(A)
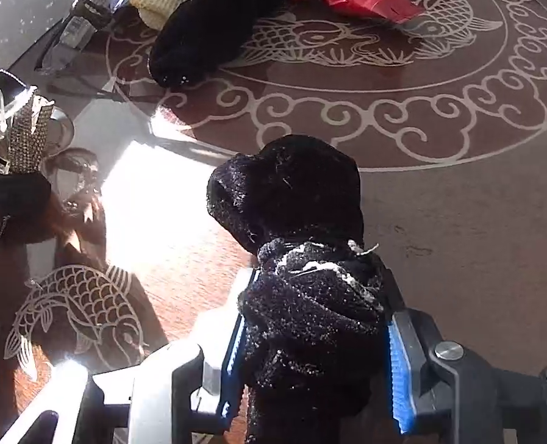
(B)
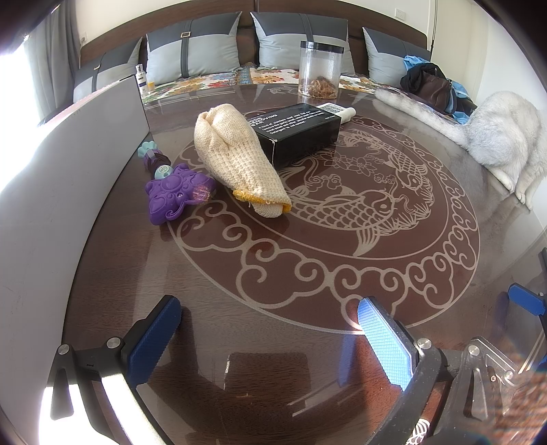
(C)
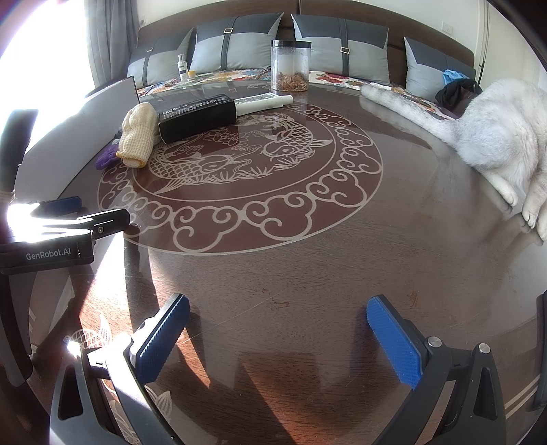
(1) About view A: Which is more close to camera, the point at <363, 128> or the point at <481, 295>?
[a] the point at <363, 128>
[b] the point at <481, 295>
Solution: b
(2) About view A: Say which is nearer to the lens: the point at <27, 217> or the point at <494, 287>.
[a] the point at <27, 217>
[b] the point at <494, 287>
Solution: b
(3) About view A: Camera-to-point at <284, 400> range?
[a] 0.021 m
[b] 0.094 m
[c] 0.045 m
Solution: b
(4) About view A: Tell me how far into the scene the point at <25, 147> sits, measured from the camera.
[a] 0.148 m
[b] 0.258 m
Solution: a
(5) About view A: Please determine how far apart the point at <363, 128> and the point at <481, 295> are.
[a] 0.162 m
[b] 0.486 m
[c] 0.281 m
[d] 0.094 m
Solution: d
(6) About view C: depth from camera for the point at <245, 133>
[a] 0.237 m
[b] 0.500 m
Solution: a
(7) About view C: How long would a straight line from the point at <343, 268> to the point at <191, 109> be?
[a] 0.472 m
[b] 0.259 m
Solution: b
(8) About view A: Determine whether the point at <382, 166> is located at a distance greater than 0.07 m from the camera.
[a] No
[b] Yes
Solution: b
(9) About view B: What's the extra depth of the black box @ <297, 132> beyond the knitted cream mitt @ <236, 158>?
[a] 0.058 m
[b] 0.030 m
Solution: b
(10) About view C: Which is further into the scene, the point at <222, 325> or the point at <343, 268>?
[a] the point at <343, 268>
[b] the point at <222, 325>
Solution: a
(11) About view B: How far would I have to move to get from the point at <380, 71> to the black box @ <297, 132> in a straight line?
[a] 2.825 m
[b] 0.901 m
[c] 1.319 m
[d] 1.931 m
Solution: c
